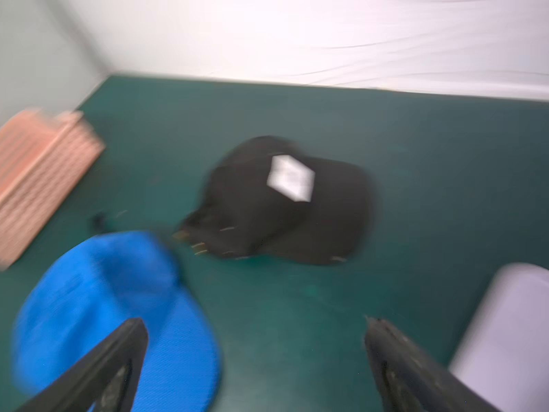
Q: Say whether the blue cap @ (112, 281) is less than 20 inches from the pincer tips.
A) No
B) Yes
A: B)
Q: how far is the brim @ (323, 241) off the gripper centerline, left or right?
A) 4 inches right
B) 4 inches left
A: A)
Q: Is the black baseball cap @ (286, 203) left or right of the robot hand?
A) left
B) right
A: B)
Q: what's the forward distance to the brim @ (323, 241) from the fingertips along the approach axis
A) 8 inches
B) 5 inches
A: A)
Q: Tell me the along-axis distance from the gripper's tips to the black baseball cap @ (286, 203).
A) 4 inches
B) 8 inches
C) 17 inches
D) 2 inches
A: B)
